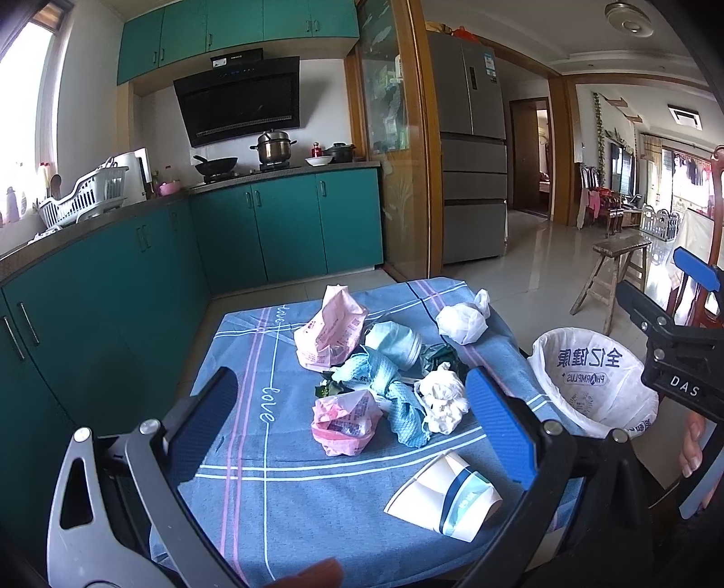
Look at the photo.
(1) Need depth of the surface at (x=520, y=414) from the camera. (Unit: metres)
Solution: About 0.073 m from the camera.
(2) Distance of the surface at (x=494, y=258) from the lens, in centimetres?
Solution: Maybe 212.2 cm.
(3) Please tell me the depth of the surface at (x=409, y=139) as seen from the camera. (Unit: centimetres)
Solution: Around 132.6 cm.
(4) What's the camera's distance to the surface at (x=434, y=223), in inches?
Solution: Roughly 58.6 in.
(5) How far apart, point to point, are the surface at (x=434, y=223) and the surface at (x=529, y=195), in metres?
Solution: My estimate is 4.075 m.
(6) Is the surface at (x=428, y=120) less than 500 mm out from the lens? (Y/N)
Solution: N
